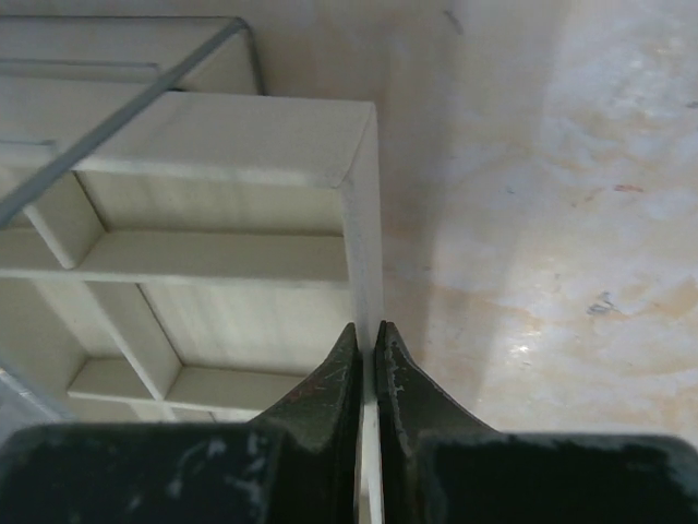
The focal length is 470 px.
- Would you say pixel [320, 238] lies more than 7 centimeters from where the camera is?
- yes
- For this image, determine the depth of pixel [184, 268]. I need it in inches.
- 5.4 inches
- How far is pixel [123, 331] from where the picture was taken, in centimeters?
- 16.7 centimeters
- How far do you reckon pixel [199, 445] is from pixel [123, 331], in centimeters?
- 15.0 centimeters
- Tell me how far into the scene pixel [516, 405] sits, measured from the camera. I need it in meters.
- 0.234 meters
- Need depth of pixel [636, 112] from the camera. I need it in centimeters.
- 12.2 centimeters
